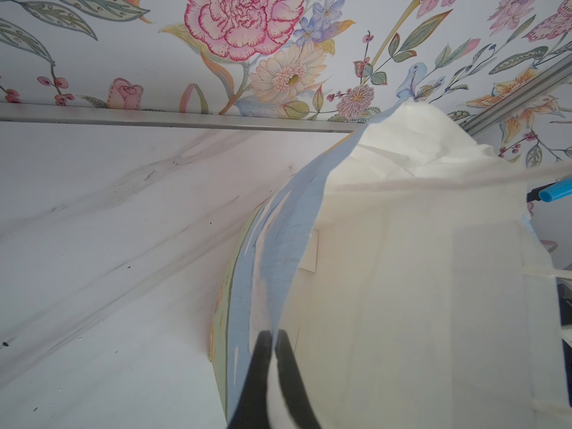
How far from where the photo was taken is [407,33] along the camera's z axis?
42.5 cm

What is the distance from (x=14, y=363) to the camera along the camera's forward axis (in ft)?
0.759

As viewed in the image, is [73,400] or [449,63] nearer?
[73,400]

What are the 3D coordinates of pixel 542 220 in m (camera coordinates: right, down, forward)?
(0.679, 0.014, 0.679)

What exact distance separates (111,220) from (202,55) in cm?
25.6

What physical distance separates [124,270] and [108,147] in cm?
17.2

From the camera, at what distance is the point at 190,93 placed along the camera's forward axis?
39.6cm

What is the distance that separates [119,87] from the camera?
0.348 meters

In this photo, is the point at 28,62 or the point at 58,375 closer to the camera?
the point at 58,375

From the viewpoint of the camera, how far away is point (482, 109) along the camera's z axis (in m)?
0.729

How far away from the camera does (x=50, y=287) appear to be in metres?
0.260

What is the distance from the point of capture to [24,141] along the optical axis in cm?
29.5

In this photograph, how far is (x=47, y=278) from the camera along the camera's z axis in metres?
0.261

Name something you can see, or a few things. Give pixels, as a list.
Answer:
- paper bag (397, 279)

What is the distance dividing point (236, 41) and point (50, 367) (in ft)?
1.430

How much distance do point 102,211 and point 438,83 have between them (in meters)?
0.712

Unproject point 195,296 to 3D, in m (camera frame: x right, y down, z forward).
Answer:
(-0.121, 0.102, 0.317)

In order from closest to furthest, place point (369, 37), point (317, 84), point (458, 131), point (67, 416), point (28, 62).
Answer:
1. point (458, 131)
2. point (67, 416)
3. point (28, 62)
4. point (369, 37)
5. point (317, 84)
